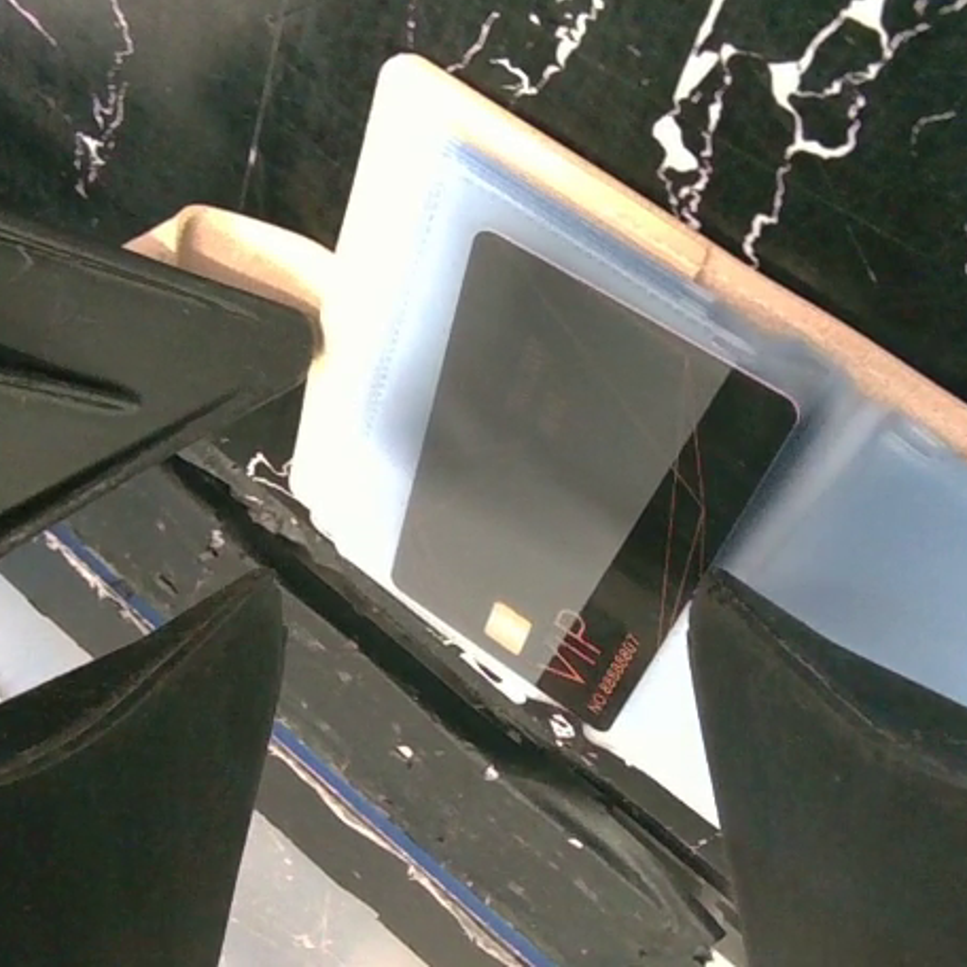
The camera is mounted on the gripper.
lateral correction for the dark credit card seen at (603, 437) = right
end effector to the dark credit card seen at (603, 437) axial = 17 mm
